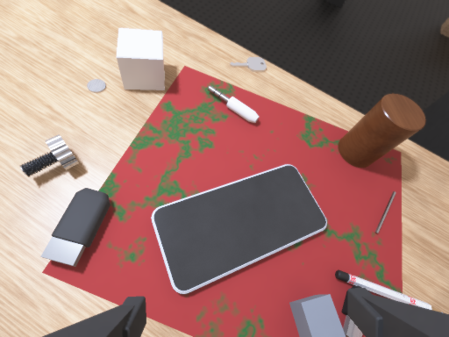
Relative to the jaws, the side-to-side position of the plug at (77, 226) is 4.6 in left.
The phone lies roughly 4.7 in from the fingertips.
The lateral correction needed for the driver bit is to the right.
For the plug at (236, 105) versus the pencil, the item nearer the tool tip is the pencil.
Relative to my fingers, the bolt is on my left.
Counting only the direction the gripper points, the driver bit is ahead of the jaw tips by 6.0 in.
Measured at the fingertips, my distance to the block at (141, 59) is 9.2 in.
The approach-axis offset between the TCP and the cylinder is 5.2 in.
